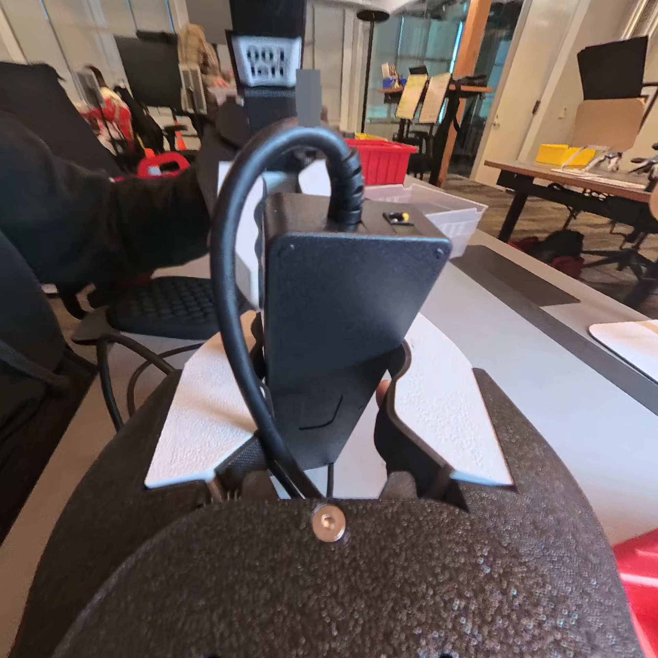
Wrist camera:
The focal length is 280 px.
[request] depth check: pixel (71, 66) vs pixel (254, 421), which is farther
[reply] Pixel (71, 66).
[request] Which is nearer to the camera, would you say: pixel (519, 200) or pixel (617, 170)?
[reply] Pixel (617, 170).
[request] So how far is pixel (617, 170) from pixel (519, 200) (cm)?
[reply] About 53 centimetres.
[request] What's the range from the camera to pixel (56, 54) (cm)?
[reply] About 409 centimetres.
